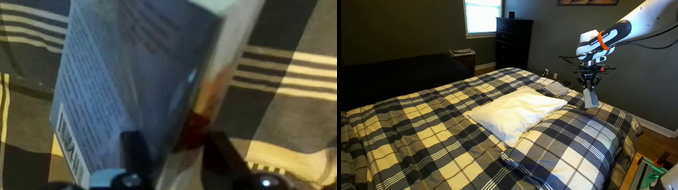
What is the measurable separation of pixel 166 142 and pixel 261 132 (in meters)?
0.248

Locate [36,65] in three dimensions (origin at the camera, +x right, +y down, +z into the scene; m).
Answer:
(-0.114, -0.026, 0.379)

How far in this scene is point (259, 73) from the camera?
1.154 ft

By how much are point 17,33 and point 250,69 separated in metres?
0.184

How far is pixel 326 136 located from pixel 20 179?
35.8 cm

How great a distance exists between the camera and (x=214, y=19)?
0.122 metres

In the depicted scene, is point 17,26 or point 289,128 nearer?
point 17,26

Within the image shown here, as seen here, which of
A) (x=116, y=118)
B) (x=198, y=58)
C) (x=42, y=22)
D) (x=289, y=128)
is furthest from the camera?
(x=289, y=128)

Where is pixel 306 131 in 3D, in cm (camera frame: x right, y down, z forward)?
(10.8, 3.0, 38.7)

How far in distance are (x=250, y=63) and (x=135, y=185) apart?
0.777 ft

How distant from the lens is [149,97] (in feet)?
0.508

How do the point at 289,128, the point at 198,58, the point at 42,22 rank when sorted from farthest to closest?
the point at 289,128 > the point at 42,22 > the point at 198,58

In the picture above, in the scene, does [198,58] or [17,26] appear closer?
[198,58]

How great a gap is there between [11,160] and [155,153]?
43.0 cm

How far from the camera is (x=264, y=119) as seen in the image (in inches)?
14.97

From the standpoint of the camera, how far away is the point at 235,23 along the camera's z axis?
12.7cm

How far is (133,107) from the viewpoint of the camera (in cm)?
16.9

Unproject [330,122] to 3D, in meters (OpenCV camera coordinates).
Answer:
(0.125, 0.022, 0.383)

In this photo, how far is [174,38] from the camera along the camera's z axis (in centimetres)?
13.4

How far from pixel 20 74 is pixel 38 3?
0.092 meters

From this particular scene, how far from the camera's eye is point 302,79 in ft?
1.165

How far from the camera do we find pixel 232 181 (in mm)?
145
